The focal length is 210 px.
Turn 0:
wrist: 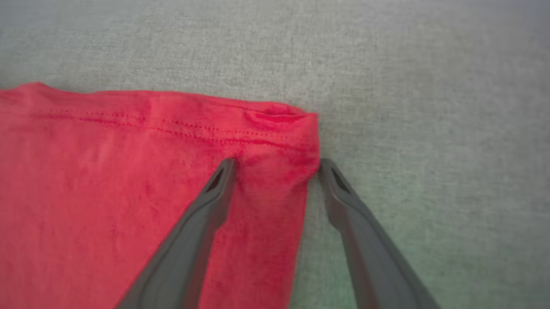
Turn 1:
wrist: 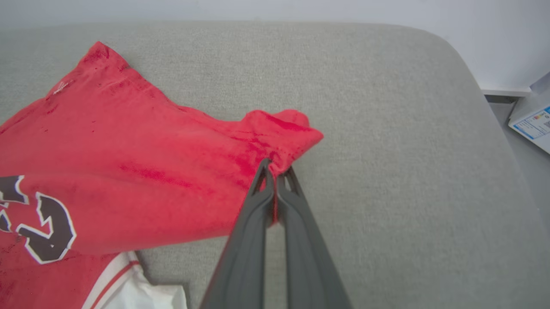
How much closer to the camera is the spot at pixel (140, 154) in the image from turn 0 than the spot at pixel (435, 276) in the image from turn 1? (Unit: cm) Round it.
7 centimeters
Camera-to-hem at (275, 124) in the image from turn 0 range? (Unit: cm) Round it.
10 centimeters
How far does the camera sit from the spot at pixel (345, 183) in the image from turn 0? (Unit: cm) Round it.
9 centimeters
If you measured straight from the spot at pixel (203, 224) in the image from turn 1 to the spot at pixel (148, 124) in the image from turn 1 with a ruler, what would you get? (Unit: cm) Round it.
12 centimeters
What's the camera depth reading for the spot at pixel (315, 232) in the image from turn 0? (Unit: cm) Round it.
9 centimeters
